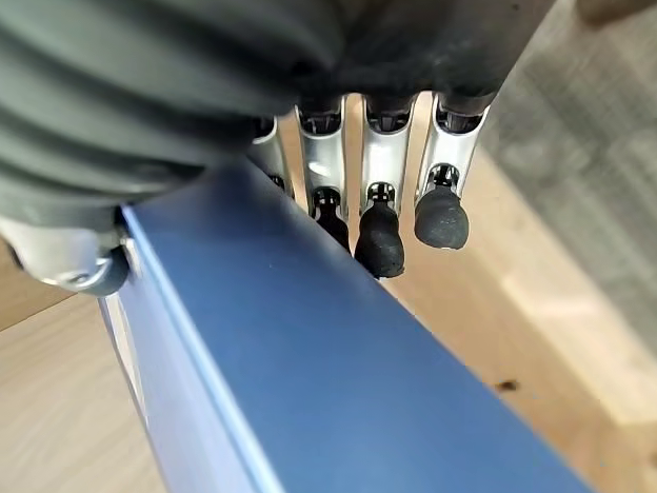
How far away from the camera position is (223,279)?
71 mm

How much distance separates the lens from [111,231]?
0.258 feet

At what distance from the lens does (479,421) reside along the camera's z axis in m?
0.07

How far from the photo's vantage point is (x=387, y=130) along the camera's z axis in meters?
0.13

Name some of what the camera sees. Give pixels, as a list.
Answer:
- folder (309, 385)

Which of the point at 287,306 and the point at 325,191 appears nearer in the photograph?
the point at 287,306

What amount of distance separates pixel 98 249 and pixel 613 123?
664 millimetres

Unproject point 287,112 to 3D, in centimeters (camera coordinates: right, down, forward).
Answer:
(-0.9, -2.9, 7.2)

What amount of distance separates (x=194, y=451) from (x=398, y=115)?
120 mm

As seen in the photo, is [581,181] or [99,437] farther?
[581,181]

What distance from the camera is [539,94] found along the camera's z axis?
1.791 ft

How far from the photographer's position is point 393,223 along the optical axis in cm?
13.1

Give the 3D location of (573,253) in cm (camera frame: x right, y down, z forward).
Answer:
(40.5, 1.2, 57.3)

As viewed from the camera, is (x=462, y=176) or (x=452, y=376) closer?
(x=452, y=376)

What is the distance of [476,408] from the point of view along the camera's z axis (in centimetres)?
6.9

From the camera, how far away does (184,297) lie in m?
0.07

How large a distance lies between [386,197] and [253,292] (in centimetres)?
8.6

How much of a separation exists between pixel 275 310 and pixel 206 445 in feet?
0.10
